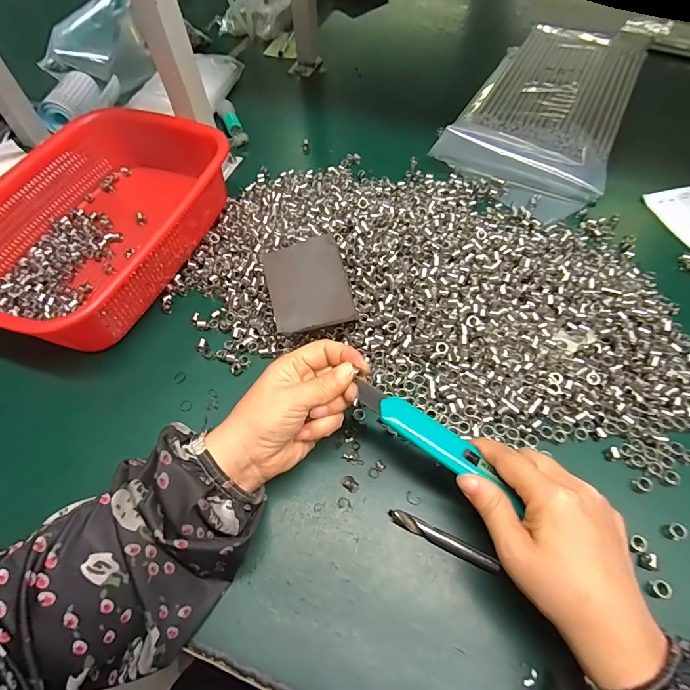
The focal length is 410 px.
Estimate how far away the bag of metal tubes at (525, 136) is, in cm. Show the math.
Endpoints: (645, 44), (538, 220)
True size ≈ 28.3 cm
Size in pixels = √((645 - 538)² + (220 - 44)²) = 206 px
Depth = focal length × true size / size in pixels = 410 × 28.3 / 206 = 56.3 cm
